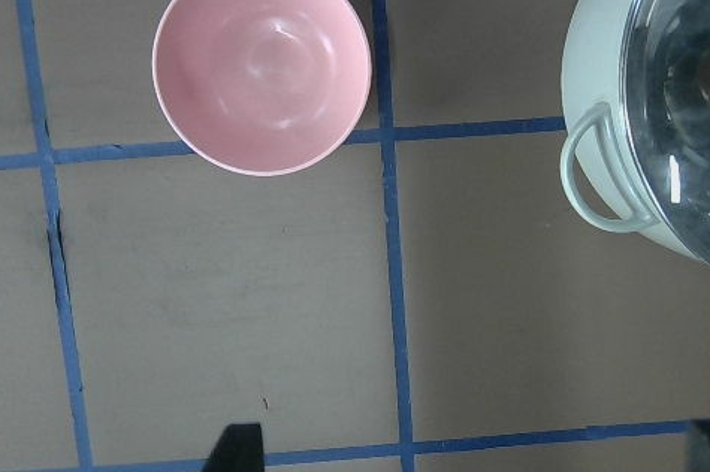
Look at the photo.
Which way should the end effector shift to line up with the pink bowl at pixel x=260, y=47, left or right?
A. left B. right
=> A. left
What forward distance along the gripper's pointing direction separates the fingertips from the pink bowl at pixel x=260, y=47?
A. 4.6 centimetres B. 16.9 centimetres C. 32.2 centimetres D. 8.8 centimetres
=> C. 32.2 centimetres
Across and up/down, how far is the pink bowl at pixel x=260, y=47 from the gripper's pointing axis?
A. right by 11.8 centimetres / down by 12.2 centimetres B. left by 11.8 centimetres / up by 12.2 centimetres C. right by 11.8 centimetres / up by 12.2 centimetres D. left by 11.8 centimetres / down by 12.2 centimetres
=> B. left by 11.8 centimetres / up by 12.2 centimetres
